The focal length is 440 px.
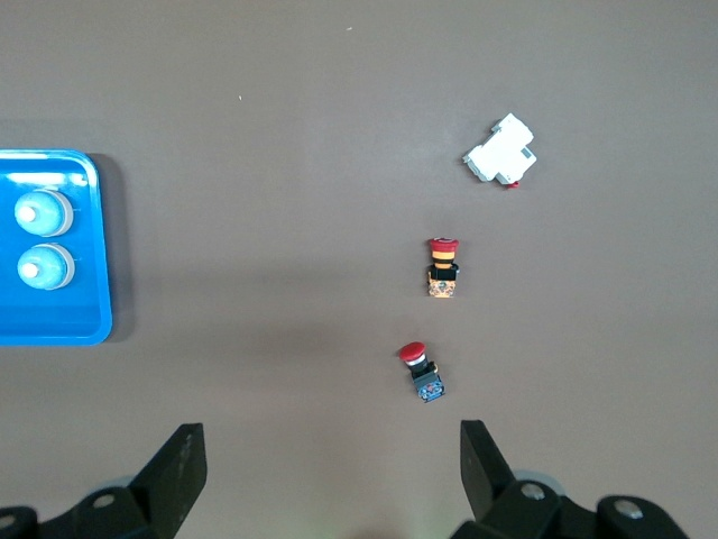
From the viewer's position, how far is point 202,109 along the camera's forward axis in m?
0.573

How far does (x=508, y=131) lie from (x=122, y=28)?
0.514 meters

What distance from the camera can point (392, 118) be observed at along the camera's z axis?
571 mm

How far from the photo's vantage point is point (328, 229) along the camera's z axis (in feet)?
1.952

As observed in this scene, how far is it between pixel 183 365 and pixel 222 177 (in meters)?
0.276

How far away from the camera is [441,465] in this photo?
2.121 feet

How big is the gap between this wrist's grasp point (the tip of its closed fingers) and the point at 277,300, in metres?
0.461

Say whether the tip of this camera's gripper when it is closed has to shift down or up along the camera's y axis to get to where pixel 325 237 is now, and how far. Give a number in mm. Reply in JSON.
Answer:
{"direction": "up", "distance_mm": 106}

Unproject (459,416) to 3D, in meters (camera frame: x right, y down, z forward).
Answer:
(0.143, 0.212, 0.634)

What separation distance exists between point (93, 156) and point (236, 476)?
504 millimetres

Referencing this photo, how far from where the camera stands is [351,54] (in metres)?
0.559

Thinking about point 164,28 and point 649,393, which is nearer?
point 164,28

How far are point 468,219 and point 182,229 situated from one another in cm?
39.3

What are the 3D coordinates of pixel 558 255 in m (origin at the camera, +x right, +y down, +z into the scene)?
(0.270, -0.022, 0.594)

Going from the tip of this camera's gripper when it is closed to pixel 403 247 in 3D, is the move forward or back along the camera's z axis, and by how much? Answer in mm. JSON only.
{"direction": "forward", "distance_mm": 433}

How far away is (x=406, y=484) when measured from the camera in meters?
0.653

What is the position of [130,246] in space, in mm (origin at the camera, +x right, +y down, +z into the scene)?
(-323, -35, 604)

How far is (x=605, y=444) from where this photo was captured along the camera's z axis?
0.636 metres

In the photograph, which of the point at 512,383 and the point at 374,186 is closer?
the point at 374,186

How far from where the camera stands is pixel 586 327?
0.609 metres

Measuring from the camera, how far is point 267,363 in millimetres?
626

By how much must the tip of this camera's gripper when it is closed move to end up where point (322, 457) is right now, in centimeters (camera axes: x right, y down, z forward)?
(-4.8, 21.9, 48.4)

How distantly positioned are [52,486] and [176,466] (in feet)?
2.429

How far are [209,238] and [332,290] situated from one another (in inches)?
7.28

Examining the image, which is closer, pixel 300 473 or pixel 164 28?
pixel 164 28
